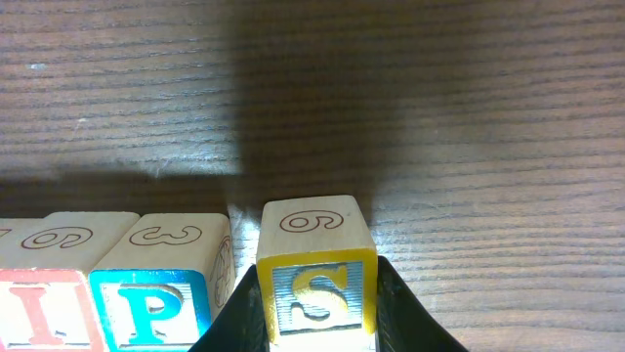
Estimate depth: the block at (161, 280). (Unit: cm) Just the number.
7.9
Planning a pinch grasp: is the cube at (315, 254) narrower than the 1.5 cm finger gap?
Nope.
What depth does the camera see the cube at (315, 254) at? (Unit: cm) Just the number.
7.7
